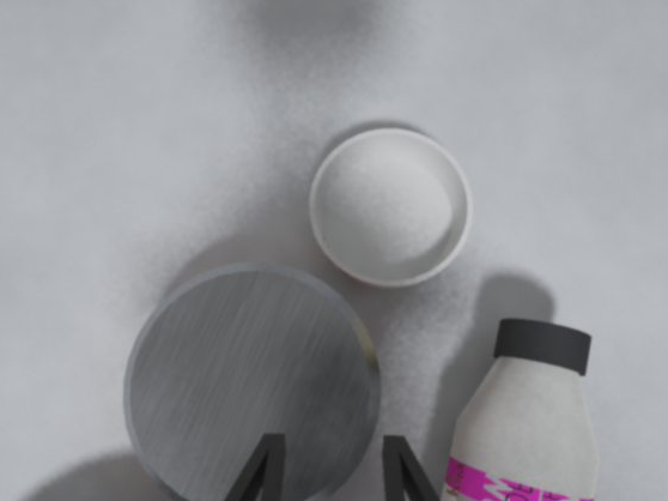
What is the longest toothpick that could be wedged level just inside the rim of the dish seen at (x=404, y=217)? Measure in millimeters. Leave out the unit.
57
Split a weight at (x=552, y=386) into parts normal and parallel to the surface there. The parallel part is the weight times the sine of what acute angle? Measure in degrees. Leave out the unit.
21
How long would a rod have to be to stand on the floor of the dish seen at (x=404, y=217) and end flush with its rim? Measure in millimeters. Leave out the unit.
15
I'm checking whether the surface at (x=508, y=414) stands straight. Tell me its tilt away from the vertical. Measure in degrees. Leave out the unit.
47
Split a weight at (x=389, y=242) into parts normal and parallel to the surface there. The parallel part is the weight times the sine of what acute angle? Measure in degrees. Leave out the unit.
0
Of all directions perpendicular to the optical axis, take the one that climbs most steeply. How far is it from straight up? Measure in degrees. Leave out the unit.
76
